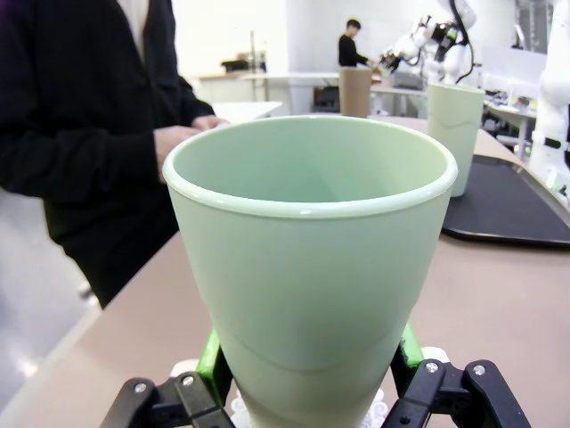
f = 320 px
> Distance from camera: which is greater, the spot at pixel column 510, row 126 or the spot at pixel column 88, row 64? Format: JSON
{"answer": "spot at pixel column 510, row 126"}
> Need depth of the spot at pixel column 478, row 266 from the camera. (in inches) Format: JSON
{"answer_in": 11.6}
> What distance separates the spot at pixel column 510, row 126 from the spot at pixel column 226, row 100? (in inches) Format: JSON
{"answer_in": 124.5}
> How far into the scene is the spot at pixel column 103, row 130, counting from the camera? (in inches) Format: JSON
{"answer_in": 16.8}
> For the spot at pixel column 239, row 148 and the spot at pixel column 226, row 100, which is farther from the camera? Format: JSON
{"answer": "spot at pixel column 226, row 100"}
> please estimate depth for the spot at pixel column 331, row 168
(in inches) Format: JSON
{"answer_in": 4.8}
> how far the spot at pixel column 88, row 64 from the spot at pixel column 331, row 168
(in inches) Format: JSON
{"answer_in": 18.6}
